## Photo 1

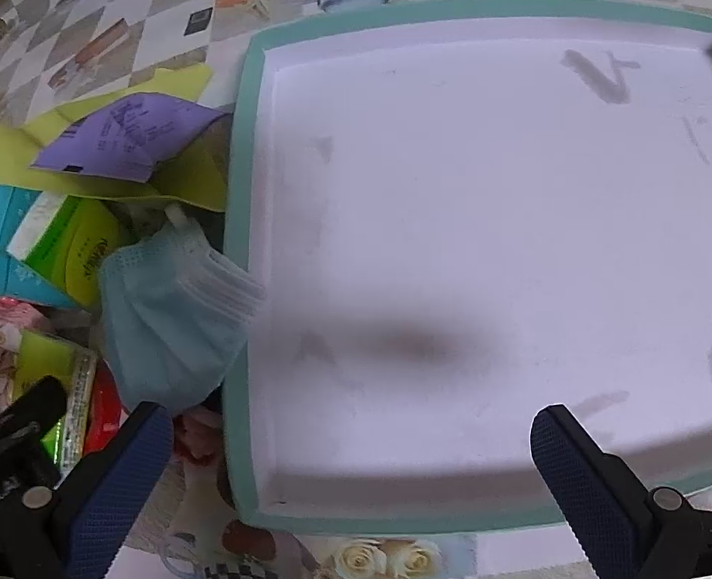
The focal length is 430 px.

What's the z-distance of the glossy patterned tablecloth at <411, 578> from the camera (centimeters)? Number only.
15.3
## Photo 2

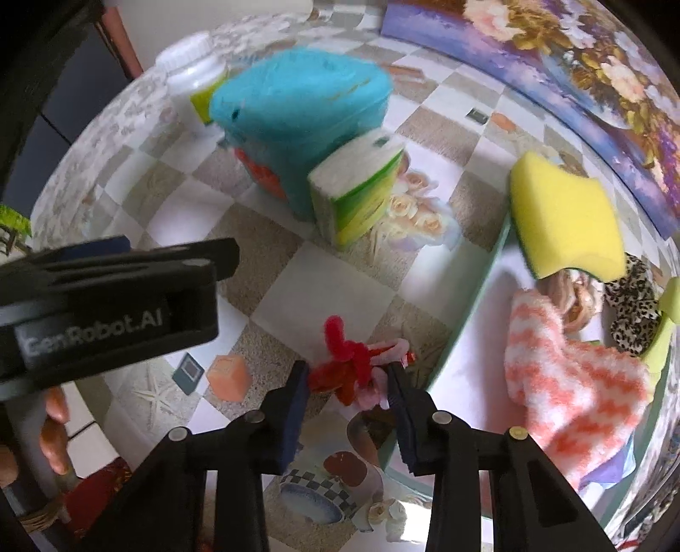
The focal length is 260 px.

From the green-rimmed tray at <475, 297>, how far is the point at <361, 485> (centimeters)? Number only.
12.9
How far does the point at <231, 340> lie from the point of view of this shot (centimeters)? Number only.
15.0
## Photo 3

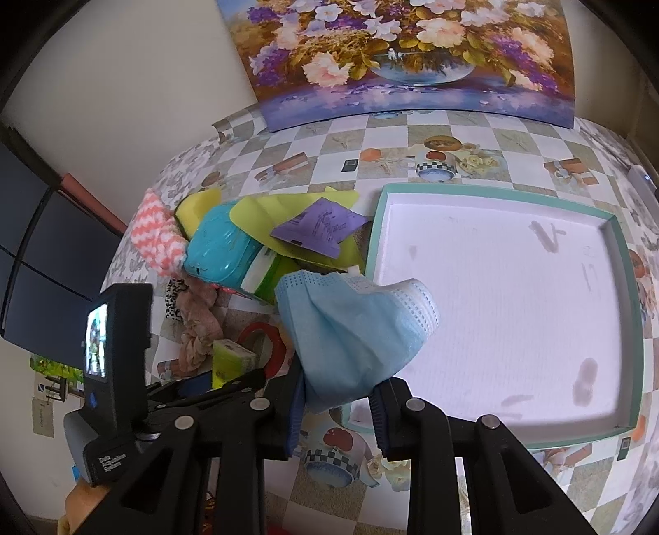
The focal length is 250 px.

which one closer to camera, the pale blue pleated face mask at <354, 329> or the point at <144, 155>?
pale blue pleated face mask at <354, 329>
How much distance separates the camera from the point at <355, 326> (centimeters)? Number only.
10.5
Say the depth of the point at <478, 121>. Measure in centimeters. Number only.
27.9
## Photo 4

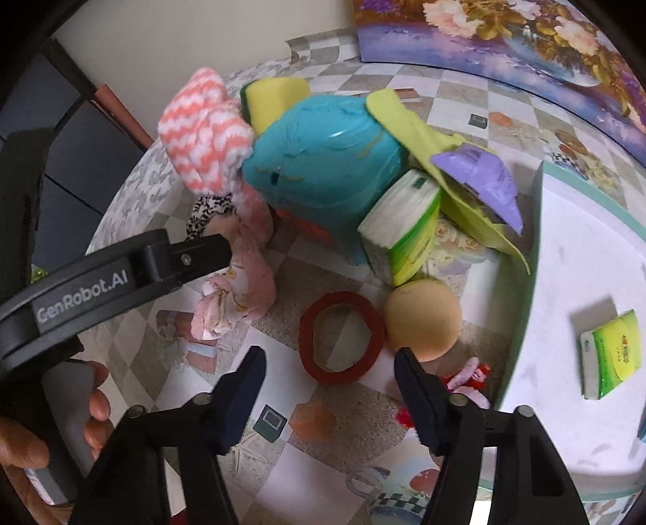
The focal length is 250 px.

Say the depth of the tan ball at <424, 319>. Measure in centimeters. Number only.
13.4
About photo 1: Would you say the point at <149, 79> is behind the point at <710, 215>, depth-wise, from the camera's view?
Yes.
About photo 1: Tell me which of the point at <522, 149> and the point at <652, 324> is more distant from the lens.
point at <522, 149>
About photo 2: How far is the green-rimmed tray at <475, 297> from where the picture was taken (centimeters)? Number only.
12.8
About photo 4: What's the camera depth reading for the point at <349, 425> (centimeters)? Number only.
13.8
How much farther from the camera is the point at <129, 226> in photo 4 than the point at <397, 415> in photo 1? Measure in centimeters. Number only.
14.5
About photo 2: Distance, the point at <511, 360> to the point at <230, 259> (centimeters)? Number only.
15.2
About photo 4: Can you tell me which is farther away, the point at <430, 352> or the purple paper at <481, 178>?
point at <430, 352>
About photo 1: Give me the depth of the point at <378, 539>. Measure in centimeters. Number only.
15.9
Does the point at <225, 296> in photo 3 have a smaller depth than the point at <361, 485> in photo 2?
No.
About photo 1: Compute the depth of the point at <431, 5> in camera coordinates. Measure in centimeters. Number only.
18.1
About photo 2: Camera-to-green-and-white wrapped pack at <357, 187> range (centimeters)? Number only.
10.3
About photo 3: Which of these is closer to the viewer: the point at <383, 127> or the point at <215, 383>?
point at <215, 383>
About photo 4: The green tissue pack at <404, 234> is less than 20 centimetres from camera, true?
Yes.
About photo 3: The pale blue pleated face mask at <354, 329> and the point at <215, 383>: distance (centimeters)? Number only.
19.1
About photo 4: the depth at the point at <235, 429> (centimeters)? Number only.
7.2
